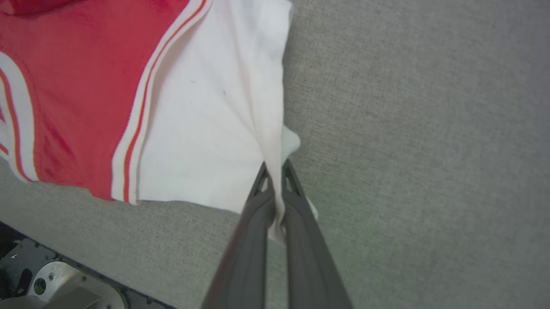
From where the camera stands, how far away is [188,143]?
13.3cm

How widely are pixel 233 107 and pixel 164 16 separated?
7.7cm

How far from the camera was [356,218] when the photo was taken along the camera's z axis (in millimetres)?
130

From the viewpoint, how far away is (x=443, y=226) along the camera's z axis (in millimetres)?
128

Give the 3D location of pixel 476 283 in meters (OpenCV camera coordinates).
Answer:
(0.130, 0.085, 0.127)

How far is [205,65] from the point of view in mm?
132

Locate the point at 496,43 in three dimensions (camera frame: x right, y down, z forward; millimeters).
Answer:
(159, -78, 140)

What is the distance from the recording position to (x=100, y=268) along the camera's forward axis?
144 millimetres

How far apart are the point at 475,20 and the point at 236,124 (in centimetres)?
18.6

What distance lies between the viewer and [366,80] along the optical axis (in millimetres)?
136

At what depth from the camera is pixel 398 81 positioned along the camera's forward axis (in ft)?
0.447

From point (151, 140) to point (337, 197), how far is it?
0.124 metres

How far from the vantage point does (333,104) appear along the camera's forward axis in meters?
0.134

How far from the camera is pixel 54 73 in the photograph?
5.36 inches

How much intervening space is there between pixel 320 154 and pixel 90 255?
0.176 m

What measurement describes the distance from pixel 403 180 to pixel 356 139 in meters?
0.039

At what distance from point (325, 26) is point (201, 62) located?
85mm

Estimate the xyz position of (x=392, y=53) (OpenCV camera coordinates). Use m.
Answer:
(0.079, -0.066, 0.138)
